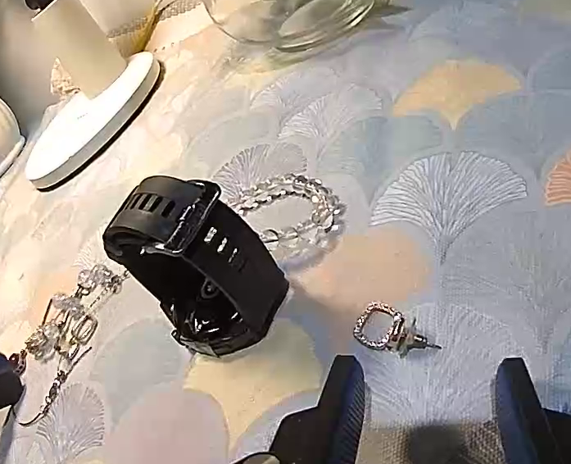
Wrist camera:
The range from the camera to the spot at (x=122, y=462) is 17.8 cm.
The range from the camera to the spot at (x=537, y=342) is 12.4 cm.
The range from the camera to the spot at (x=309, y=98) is 27.2 cm.
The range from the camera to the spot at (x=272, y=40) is 34.1 cm.
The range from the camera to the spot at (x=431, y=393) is 13.2 cm.
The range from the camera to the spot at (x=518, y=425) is 8.5 cm.
